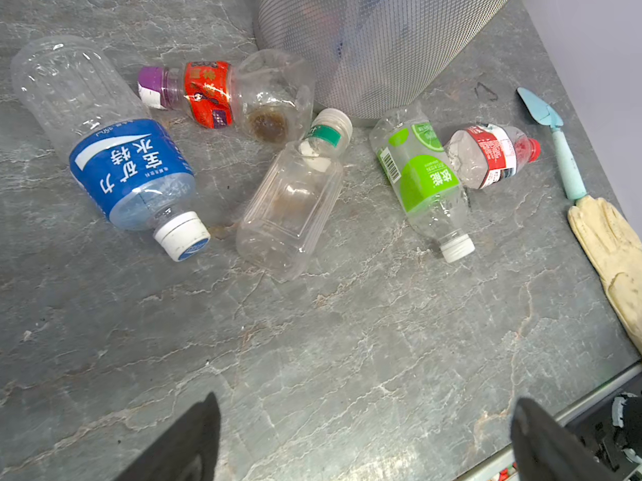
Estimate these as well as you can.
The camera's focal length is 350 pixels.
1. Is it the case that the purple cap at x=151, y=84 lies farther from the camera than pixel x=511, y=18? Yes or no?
no
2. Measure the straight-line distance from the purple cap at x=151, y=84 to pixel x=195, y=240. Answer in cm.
around 13.7 centimeters
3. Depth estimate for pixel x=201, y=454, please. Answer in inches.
around 3.6 inches
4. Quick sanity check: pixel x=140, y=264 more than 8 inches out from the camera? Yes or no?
yes
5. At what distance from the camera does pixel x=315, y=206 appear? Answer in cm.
around 28.1 centimeters
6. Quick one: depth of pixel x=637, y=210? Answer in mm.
around 590 millimeters
